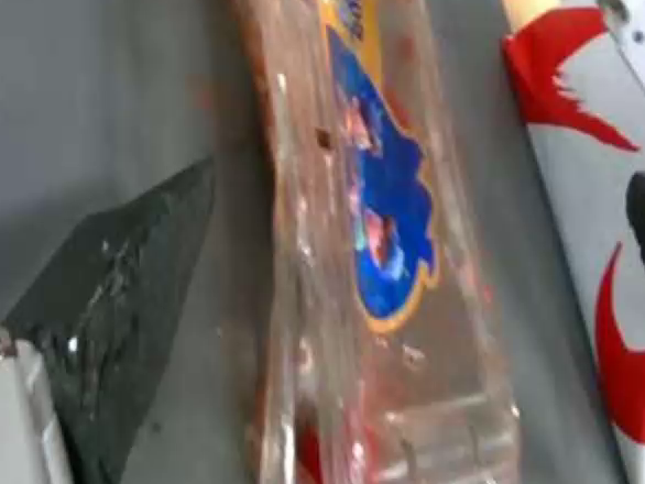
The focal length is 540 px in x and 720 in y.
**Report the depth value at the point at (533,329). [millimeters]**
It's roughly 295 millimeters from the lens.

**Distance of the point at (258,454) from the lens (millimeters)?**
It's about 146 millimeters away.

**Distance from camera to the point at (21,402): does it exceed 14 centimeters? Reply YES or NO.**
NO

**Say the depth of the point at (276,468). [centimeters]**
12.1 centimeters from the camera.

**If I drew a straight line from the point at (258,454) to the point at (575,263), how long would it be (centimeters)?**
Approximately 28.8 centimeters.

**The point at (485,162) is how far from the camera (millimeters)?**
Somewhere near 322 millimeters.

